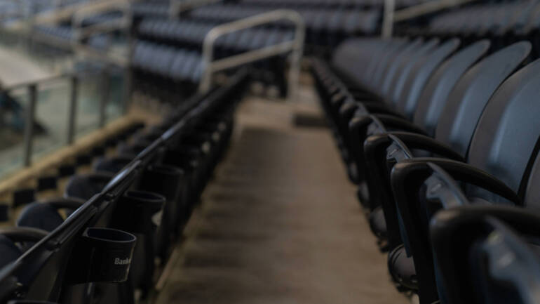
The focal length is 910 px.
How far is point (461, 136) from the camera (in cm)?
231.0
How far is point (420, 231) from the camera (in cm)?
193.5
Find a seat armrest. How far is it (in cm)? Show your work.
Position in the image: (451, 175)
Endpoints: (394, 166), (517, 195)
Apparent size = √((517 − 394)² + (195 − 166)²) = 126 px
True size ≈ 26.4 cm
Distance from the camera = focal length × true size ÷ apparent size = 910 × 26.4 ÷ 126 = 190.7 cm
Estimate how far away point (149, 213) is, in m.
2.165
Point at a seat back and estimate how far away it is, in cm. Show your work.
Position in the image: (477, 95)
Endpoints: (442, 141), (522, 41)
Apparent size = √((522 − 442)² + (141 − 41)²) = 128 px
True size ≈ 32.3 cm
Distance from the camera = focal length × true size ÷ apparent size = 910 × 32.3 ÷ 128 = 229.6 cm
